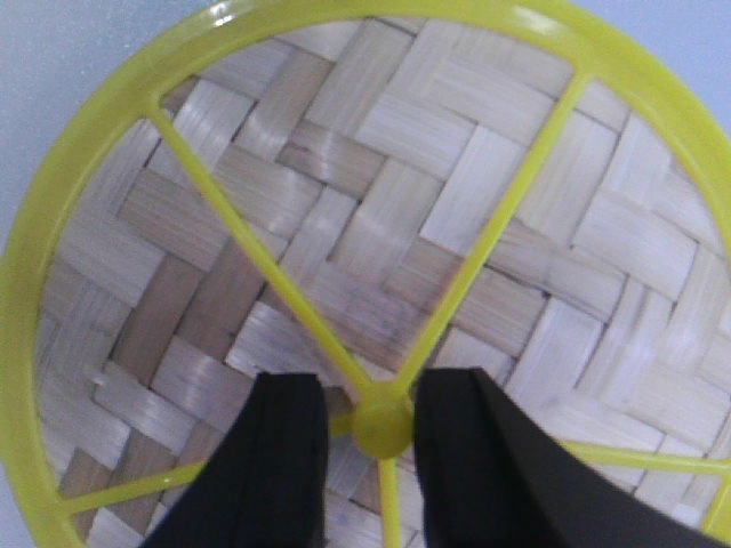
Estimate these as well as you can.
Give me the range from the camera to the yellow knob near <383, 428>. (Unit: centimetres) 12.5
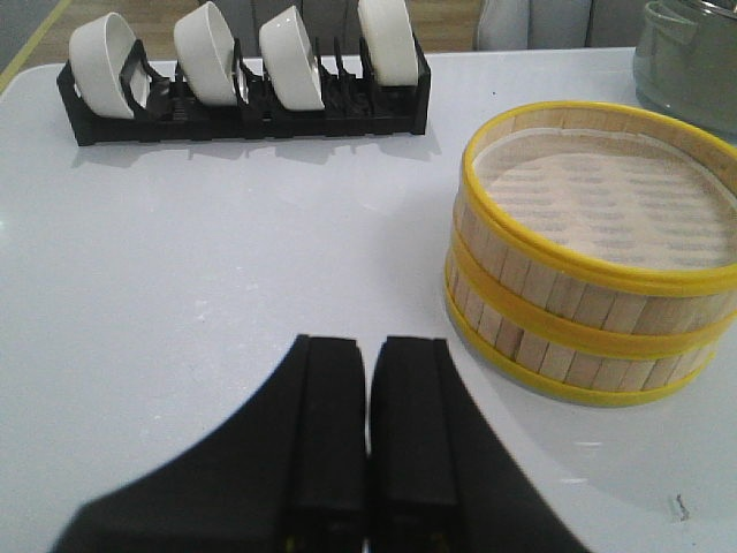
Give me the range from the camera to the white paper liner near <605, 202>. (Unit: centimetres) 43.8
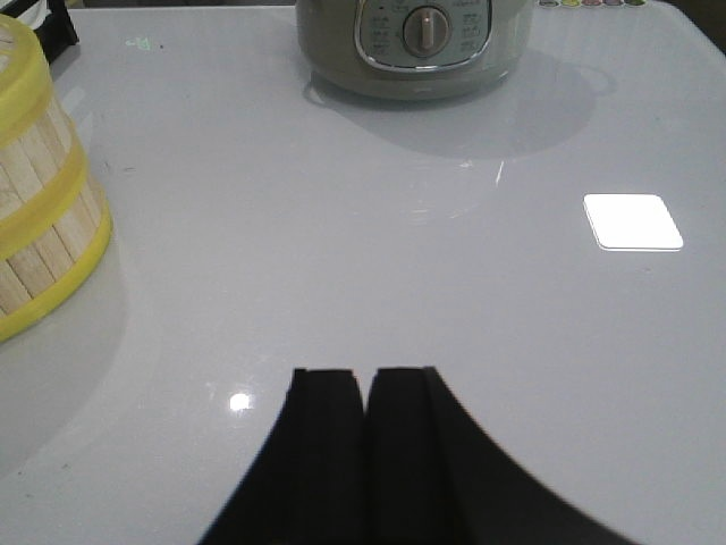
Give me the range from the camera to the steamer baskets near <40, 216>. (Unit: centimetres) 35.7
